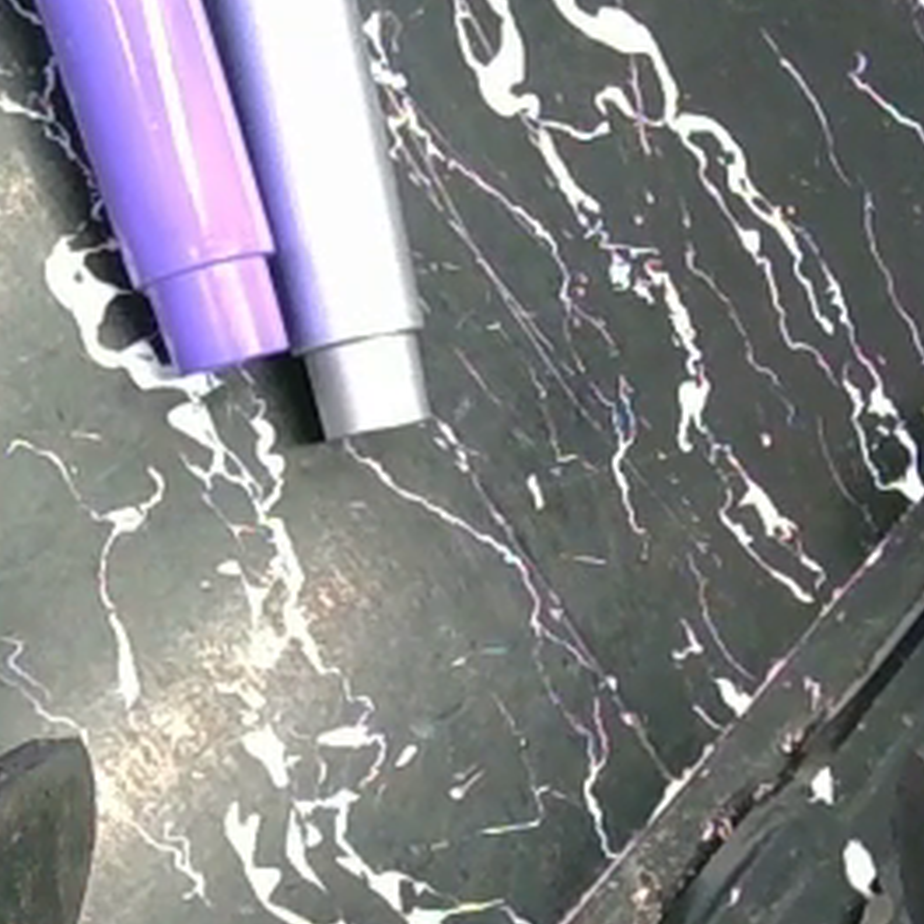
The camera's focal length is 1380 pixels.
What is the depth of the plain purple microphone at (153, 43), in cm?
28.0
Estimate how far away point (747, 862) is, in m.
0.397
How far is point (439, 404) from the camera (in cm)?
34.2
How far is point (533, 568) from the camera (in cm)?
35.5
